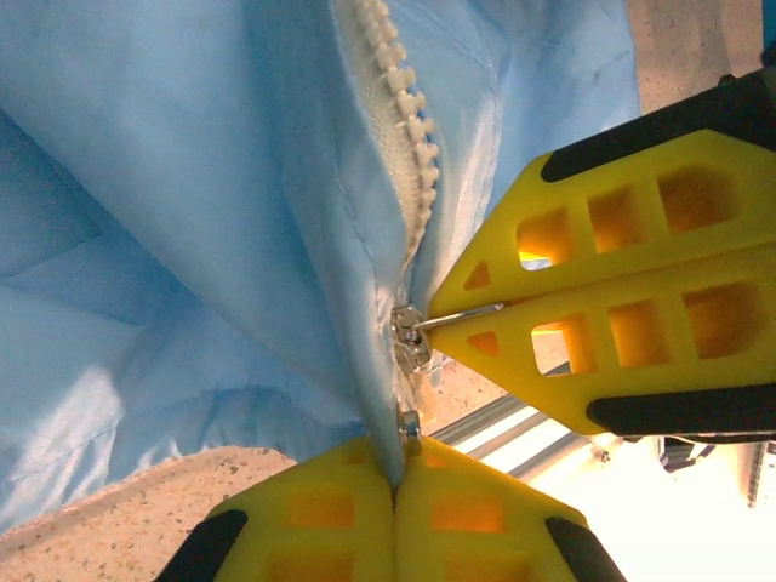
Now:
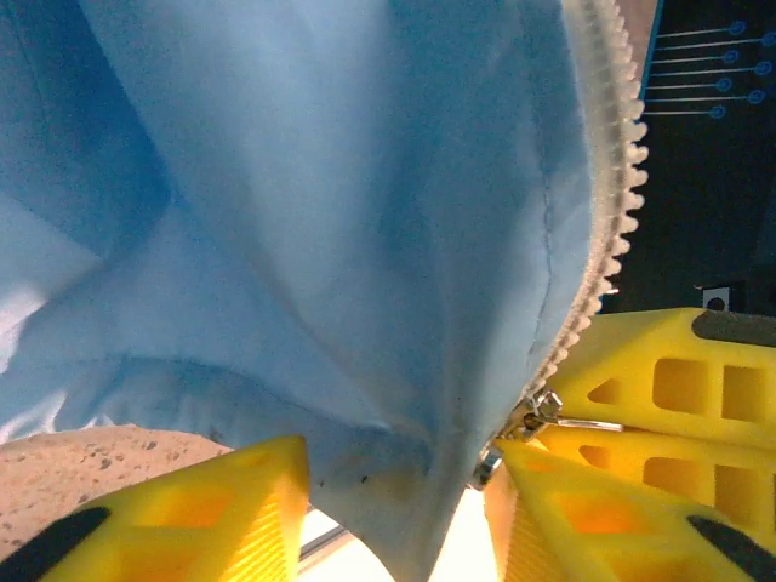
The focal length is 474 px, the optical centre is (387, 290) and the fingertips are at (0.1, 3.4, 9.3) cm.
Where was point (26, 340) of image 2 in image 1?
[133, 393]
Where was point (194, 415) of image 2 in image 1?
[266, 431]
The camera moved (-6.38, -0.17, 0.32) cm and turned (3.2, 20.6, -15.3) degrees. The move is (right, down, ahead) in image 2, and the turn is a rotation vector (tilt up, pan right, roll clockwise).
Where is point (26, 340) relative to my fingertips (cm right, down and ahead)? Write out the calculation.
In image 1: (133, 393)
Lens distortion: small
Corrected for the turn = (133, 393) rotated by (-3.2, -20.6, 15.3) degrees = (-191, 337)
Shift in x = -191 - 26 = -217 px
Pixels from centre = -191 - 387 = -578 px
Depth = (focal length × move right - pixels from centre × move ahead) / shift = (474 × (-6.38) - (-578) × 0.32) / (-217) = (-3024.12 - (-184.96)) / (-217) = -2839.16 / (-217) = 13.1 cm
Right of the camera ≈ -10.2 cm
Down from the camera ≈ 1.4 cm
Offset = (right, down, depth) - fingertips = (-10.2, 1.4, 13.1) - (0.1, 3.4, 9.3) = (-10.3, -2.0, 3.8) cm
Between the fingers? no
